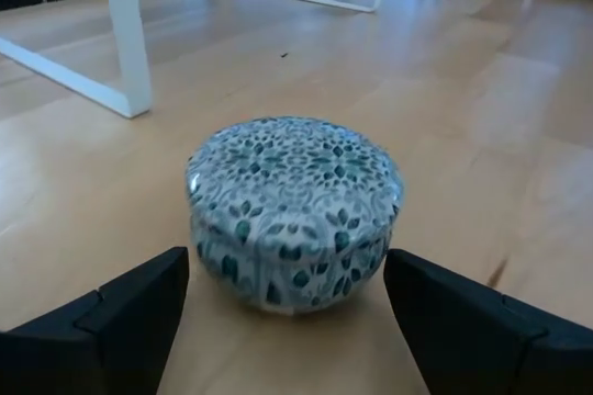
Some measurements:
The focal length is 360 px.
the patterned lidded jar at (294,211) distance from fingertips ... 0.03 m
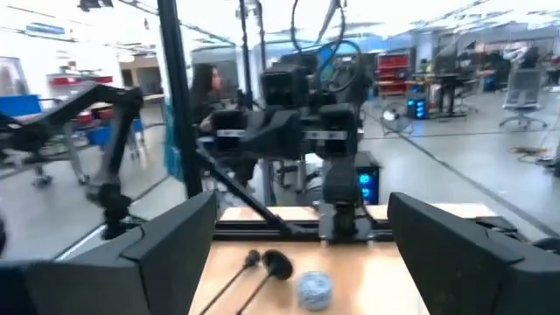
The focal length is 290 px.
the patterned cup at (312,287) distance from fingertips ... 0.42 m
